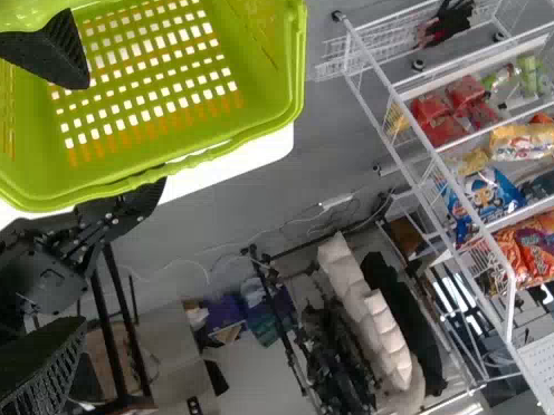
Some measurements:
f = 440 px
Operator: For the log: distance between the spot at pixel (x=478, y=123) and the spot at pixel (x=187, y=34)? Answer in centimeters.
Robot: 139.3 centimeters
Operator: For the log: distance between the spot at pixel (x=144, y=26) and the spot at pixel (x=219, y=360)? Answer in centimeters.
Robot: 480.3 centimeters
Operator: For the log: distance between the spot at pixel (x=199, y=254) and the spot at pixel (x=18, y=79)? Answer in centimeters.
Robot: 281.1 centimeters
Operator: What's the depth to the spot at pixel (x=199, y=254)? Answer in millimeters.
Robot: 3136 millimeters
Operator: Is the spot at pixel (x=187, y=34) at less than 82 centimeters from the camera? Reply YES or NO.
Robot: YES
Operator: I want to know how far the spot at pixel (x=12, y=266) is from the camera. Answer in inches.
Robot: 14.0 inches
